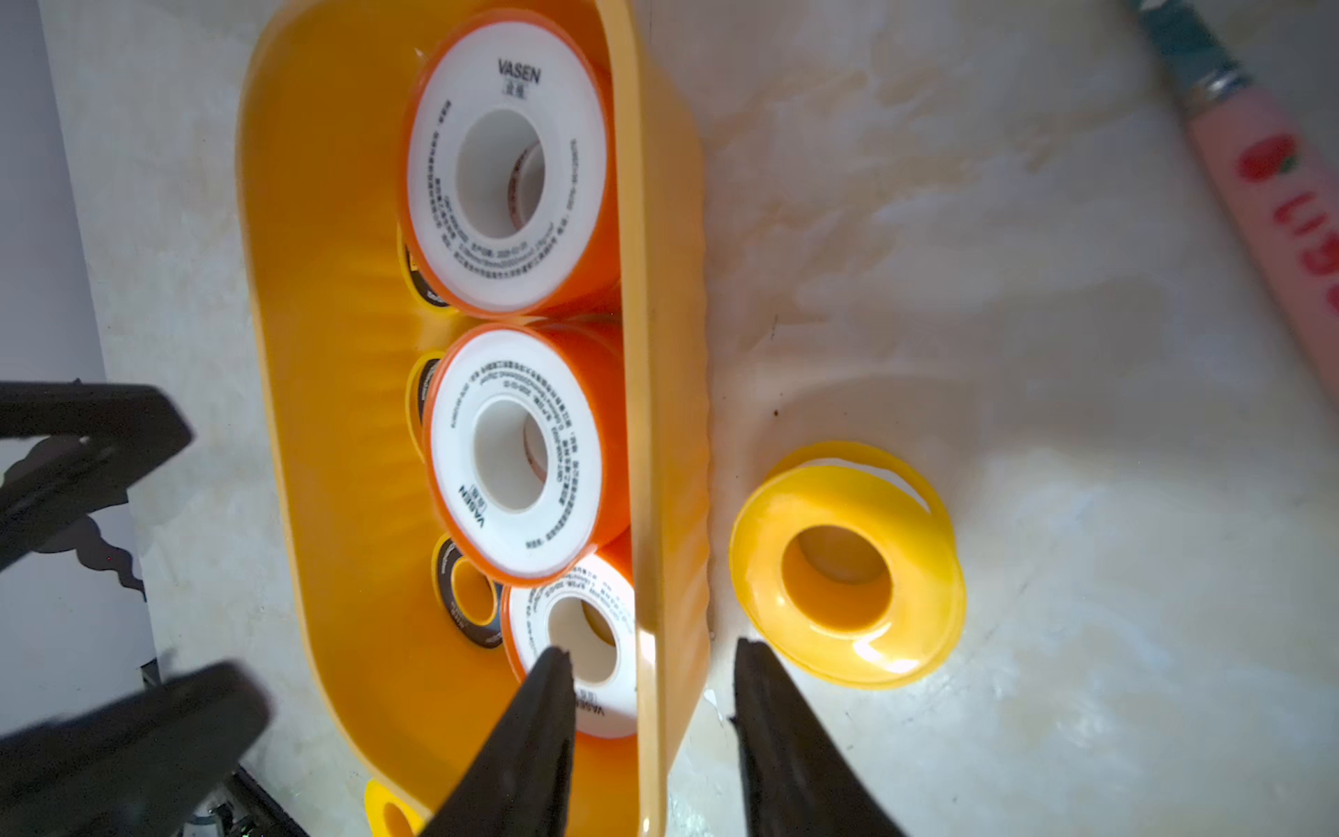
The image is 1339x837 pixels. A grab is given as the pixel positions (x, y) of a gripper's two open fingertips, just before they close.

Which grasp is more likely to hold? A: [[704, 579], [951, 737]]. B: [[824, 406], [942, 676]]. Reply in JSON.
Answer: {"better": "B", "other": "slips"}

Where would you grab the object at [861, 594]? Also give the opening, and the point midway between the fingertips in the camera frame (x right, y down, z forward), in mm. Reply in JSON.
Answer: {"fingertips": [[721, 496], [1004, 612]], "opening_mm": 80, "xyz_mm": [56, 39, 139]}

